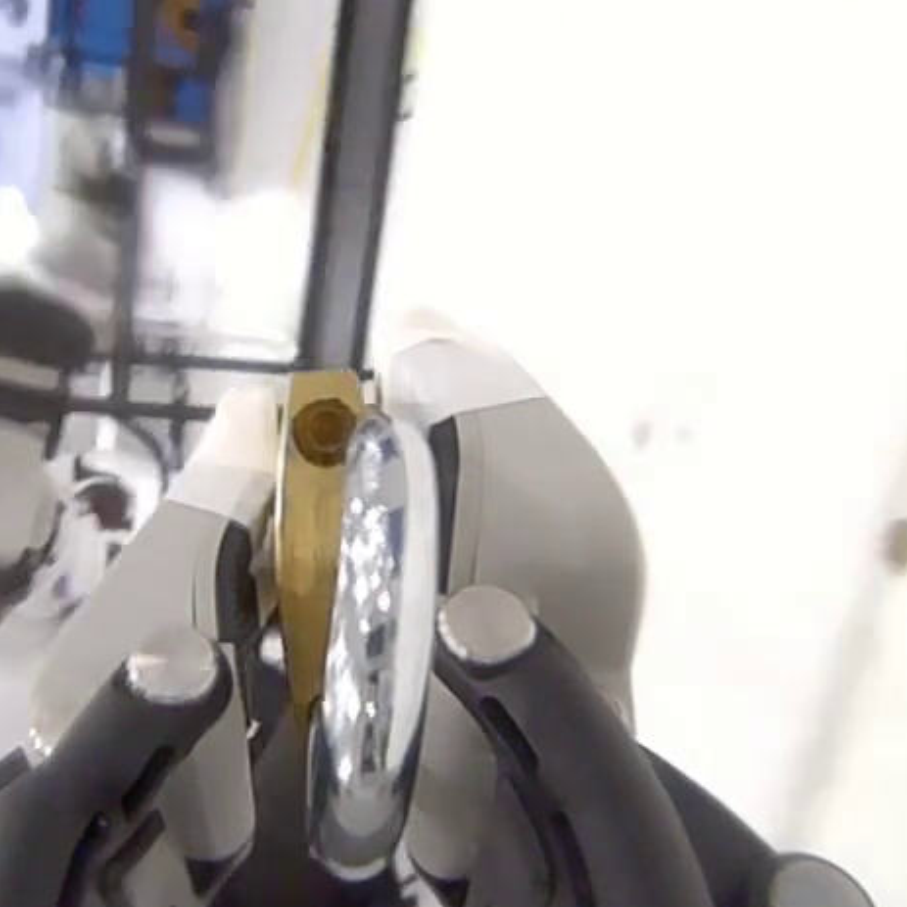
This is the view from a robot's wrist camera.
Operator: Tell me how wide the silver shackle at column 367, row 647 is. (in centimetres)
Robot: 1.0 centimetres
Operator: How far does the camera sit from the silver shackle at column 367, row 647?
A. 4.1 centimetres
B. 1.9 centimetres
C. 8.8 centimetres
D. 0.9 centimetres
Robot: C
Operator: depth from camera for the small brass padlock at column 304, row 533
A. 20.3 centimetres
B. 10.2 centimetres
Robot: B
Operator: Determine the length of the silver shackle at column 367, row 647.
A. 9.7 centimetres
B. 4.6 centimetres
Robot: B
